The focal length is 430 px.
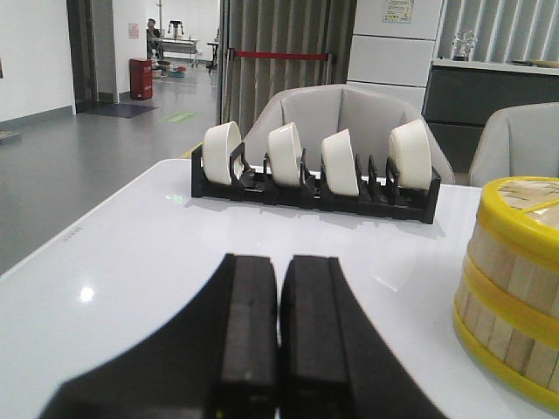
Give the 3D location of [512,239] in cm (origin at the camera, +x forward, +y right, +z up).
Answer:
(35.2, 18.9, -4.0)

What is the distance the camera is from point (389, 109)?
1011 mm

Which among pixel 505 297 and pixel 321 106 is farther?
pixel 321 106

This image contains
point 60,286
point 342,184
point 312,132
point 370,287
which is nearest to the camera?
point 60,286

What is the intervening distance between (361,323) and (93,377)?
1.96 inches

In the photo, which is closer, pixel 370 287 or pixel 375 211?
pixel 370 287

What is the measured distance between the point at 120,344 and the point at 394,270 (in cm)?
32.9

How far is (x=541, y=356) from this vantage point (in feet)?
1.12

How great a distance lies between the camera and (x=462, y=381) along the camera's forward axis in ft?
1.21

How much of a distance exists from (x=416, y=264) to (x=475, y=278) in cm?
16.0

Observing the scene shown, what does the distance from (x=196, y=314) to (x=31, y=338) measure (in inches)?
14.41

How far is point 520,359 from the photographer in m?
0.35

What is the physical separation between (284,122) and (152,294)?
0.64 m

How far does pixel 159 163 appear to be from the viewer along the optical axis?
0.89 metres

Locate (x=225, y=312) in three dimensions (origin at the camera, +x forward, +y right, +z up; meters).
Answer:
(0.088, -0.011, -0.025)

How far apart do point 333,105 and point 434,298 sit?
657mm

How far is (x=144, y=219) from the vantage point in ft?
2.06

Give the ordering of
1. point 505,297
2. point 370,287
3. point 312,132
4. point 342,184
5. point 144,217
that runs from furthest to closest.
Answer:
point 312,132, point 342,184, point 144,217, point 370,287, point 505,297

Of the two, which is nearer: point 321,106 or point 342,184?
point 342,184

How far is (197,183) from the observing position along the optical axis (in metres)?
0.72

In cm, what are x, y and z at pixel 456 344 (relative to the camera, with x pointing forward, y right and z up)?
(41.4, 16.9, -14.8)

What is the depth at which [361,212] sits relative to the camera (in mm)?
698

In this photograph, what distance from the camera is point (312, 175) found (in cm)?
80.4
